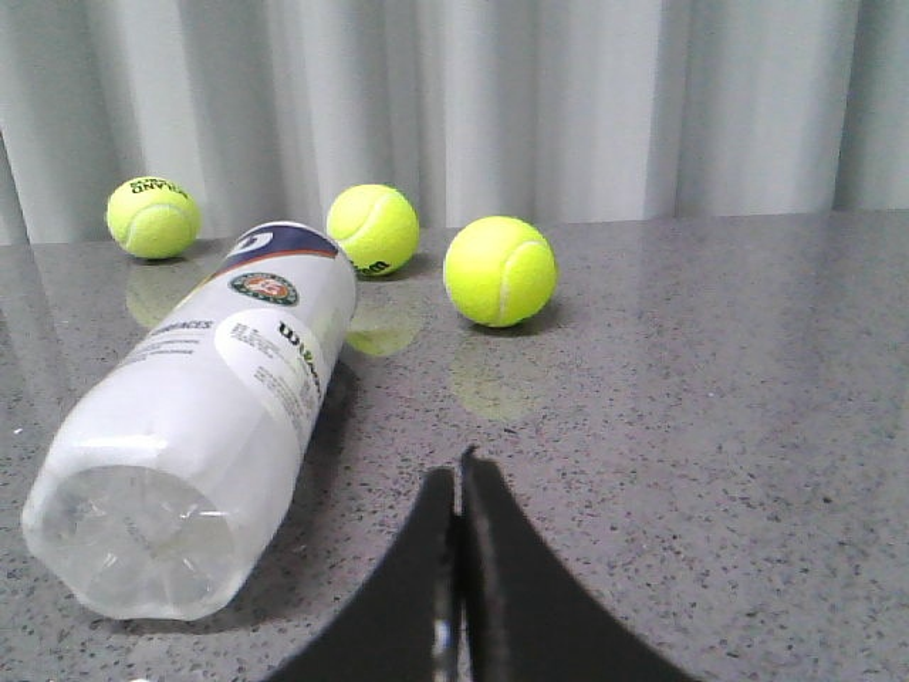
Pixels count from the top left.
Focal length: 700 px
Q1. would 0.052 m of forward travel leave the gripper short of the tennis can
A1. yes

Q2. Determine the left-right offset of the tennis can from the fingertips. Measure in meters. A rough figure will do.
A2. left: 0.07 m

